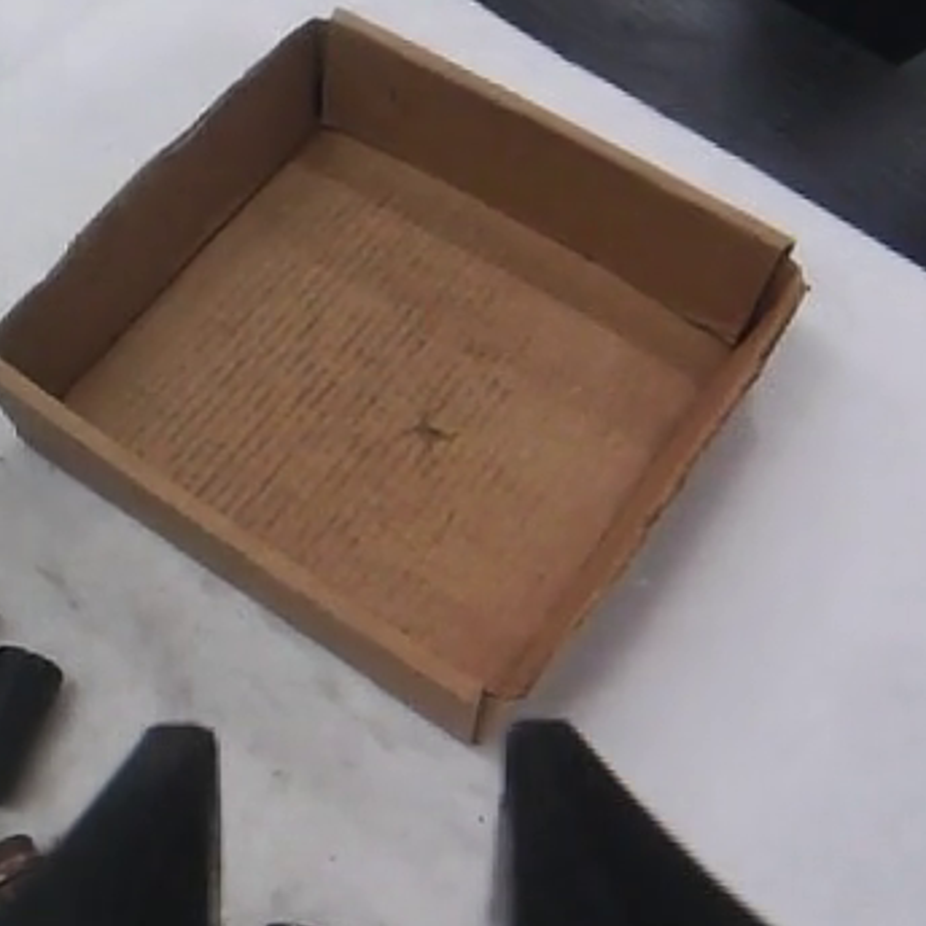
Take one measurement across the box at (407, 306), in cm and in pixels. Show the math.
Physical size ≈ 15.8 cm
Edges: (221, 578), (544, 107)
Apparent size = √((544 - 221)² + (578 - 107)²) = 571 px
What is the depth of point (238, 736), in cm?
32.4
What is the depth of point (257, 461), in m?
0.358
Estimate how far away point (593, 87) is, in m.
0.428
